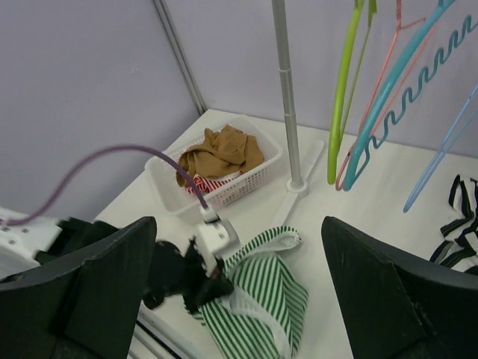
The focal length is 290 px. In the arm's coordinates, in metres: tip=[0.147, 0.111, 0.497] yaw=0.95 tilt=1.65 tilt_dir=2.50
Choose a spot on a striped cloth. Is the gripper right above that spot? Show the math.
Striped cloth: at (256, 323)
Spot straight below the gripper: below the picture
Offset right in the picture ≈ -0.076 m
Offset up in the picture ≈ 0.098 m
Picture right, in the arm's axes = (cos(yaw), sin(yaw)) = (cos(0.95), sin(0.95)) = (0.582, 0.813)
Picture up, in the arm's axes = (-sin(yaw), cos(yaw)) = (-0.813, 0.582)
Move = offset right × picture right + offset up × picture up = -0.076 × (0.582, 0.813) + 0.098 × (-0.813, 0.582) = (-0.124, -0.005) m
New position = tip + move = (0.147, 0.111) + (-0.124, -0.005) = (0.023, 0.106) m
Length of the move = √((-0.124)² + (-0.005)²) = 0.124 m
Lined up (within 0.02 m)? 0.124 ≥ 0.02, so no
